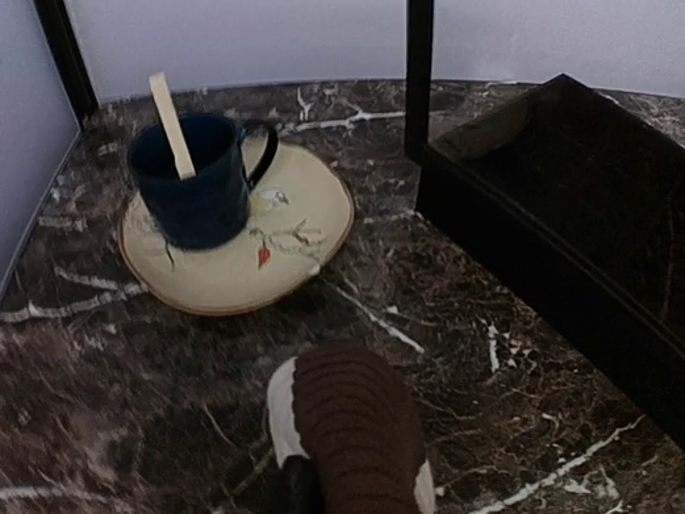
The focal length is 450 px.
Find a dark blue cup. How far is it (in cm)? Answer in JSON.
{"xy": [191, 184], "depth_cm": 30.4}
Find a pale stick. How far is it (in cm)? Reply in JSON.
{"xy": [171, 125], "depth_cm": 34.9}
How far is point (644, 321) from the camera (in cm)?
22.5
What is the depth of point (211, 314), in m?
0.313
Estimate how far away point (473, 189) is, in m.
0.313
